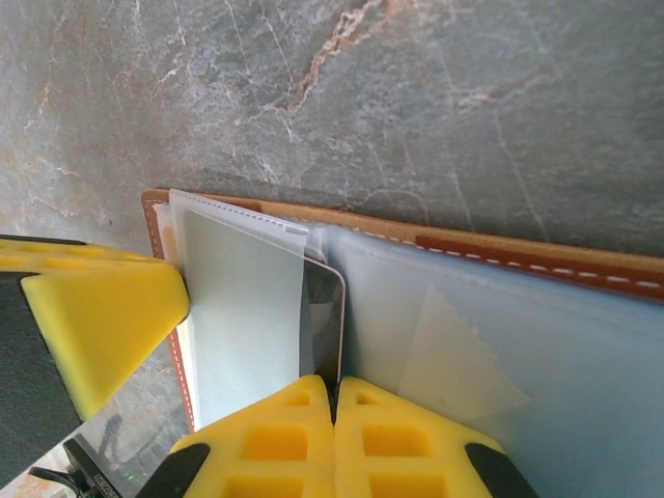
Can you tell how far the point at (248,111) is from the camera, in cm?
9.0

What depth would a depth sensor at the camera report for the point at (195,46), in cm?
9.4

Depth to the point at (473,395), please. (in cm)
6.9

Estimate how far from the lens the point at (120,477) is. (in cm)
34.1

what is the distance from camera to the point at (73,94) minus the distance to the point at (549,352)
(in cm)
8.5

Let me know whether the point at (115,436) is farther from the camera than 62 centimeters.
No

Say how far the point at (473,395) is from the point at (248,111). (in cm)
7.4

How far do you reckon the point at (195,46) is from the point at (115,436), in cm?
30.4

